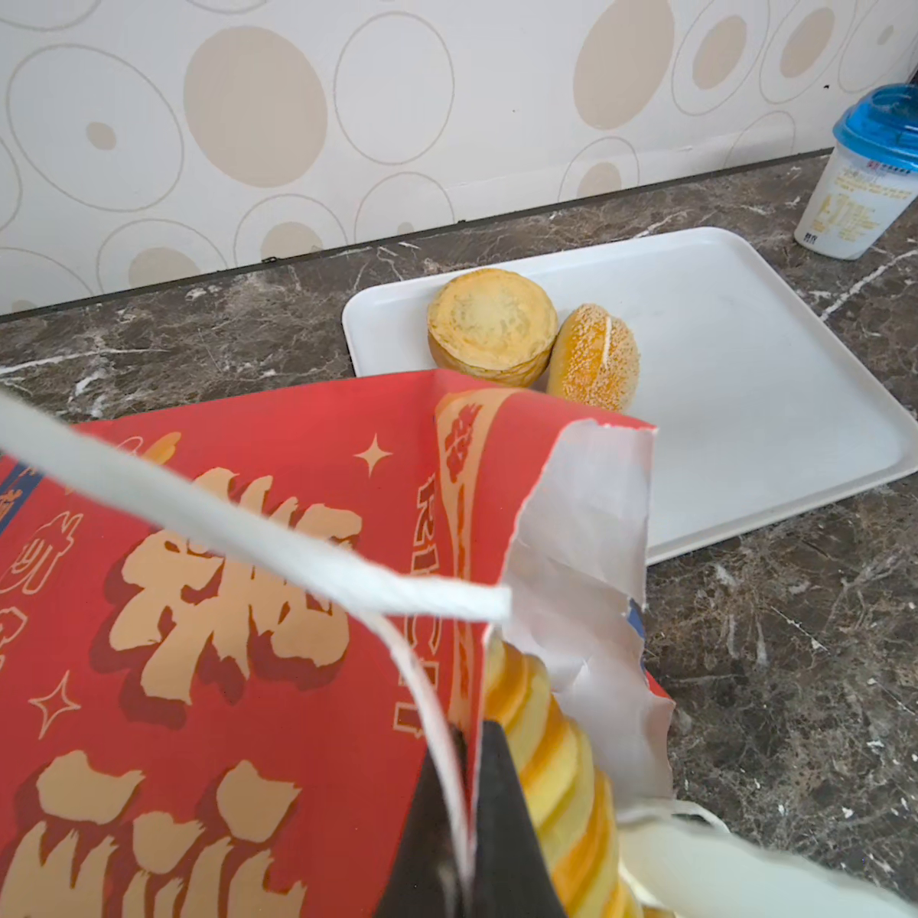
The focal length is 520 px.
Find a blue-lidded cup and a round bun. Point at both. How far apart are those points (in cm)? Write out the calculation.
Blue-lidded cup: at (902, 131), depth ≈ 41.5 cm
Round bun: at (494, 317), depth ≈ 35.0 cm
Difference across the image ≈ 36.9 cm
Depth difference = 41.5 − 35.0 = 6.5 cm
Distance = √(difference across the image² + depth difference²) = √(36.9² + 6.5²) = 37.5 cm
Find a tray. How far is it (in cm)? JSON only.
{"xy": [785, 431], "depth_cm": 37.7}
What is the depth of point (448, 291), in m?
0.365
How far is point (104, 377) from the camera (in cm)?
37.5
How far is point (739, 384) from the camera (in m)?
0.400
